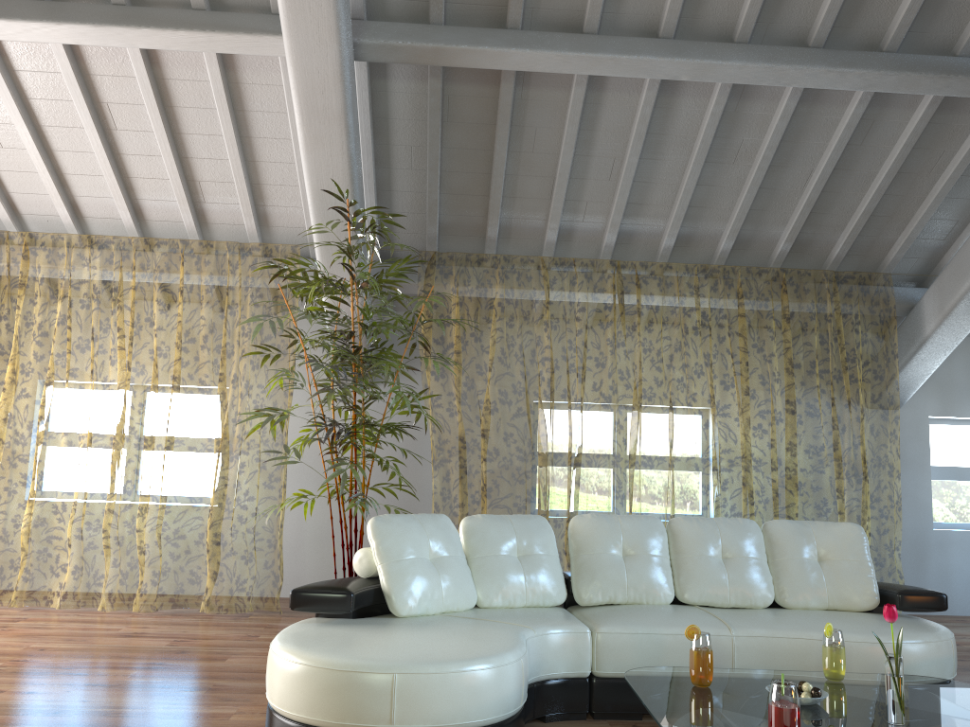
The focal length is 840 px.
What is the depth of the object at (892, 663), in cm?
236.2
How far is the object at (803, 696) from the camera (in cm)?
254.5
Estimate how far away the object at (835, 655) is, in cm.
285.9
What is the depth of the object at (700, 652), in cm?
270.8
